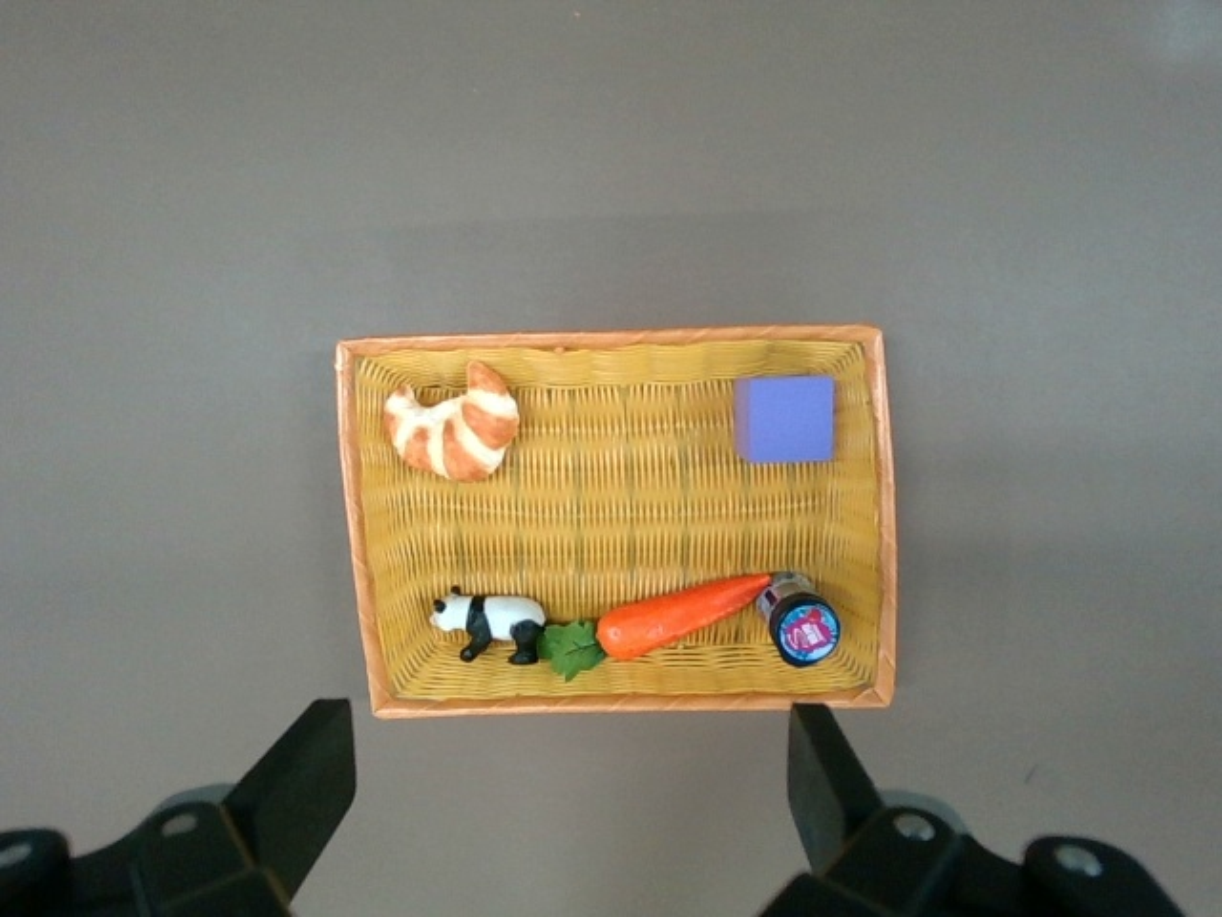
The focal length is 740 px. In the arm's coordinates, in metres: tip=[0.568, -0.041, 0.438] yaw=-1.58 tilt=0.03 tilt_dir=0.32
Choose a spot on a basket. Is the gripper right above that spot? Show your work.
Basket: pixel (621, 497)
Going straight down, the gripper lands at: (610, 511)
Error right in the picture ≈ 0.009 m
Error up in the picture ≈ 0.011 m
Picture right, in the arm's axes = (cos(yaw), sin(yaw)) = (cos(-1.58), sin(-1.58)) = (-0.009, -1.000)
Picture up, in the arm's axes = (-sin(yaw), cos(yaw)) = (1.000, -0.009)
Move = error right × picture right + error up × picture up = 0.009 × (-0.009, -1.000) + 0.011 × (1.000, -0.009) = (0.011, -0.009) m
Goal = tip + move = (0.568, -0.041) + (0.011, -0.009) = (0.579, -0.050) m
Length of the move = √(0.011² + (-0.009)²) = 0.014 m
Lined up (within 0.02 m)? 0.014 < 0.02, so yes
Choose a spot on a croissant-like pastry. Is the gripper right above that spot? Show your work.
Croissant-like pastry: pixel (455, 438)
Going straight down, the gripper lands at: (610, 511)
Error right in the picture ≈ -0.112 m
Error up in the picture ≈ 0.062 m
Picture right, in the arm's axes = (cos(yaw), sin(yaw)) = (cos(-1.58), sin(-1.58)) = (-0.009, -1.000)
Picture up, in the arm's axes = (-sin(yaw), cos(yaw)) = (1.000, -0.009)
Move = error right × picture right + error up × picture up = -0.112 × (-0.009, -1.000) + 0.062 × (1.000, -0.009) = (0.063, 0.111) m
Goal = tip + move = (0.568, -0.041) + (0.063, 0.111) = (0.631, 0.070) m
Length of the move = √(0.063² + 0.111²) = 0.128 m
Lined up (within 0.02 m)? 0.128 ≥ 0.02, so no
